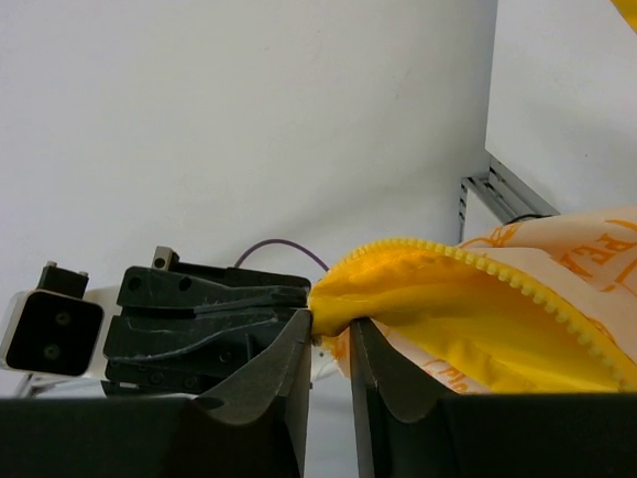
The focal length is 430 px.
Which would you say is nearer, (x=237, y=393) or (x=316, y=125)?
(x=237, y=393)

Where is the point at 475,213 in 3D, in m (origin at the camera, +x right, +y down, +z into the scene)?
(0.284, -0.047, 0.769)

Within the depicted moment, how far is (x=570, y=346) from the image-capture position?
136 mm

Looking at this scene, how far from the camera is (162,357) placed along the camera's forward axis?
0.213 metres

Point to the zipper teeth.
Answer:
(497, 272)

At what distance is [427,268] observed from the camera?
14.7 centimetres

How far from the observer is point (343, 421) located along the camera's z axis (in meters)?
1.149

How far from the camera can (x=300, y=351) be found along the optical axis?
10.2 cm

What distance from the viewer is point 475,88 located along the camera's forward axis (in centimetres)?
74.6

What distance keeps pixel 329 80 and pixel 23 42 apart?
45.5 centimetres

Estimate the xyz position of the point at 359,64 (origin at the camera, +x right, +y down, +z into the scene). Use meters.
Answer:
(0.067, -0.286, 0.716)

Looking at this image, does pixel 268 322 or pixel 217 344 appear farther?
pixel 217 344

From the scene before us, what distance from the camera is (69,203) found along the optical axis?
79.0 cm

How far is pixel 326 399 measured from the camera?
109.9 centimetres

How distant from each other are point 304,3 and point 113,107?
0.343 m

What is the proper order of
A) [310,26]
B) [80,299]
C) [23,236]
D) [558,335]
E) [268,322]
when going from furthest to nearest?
[23,236]
[310,26]
[80,299]
[268,322]
[558,335]

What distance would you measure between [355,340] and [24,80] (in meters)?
0.778

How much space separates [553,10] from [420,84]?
0.921 ft
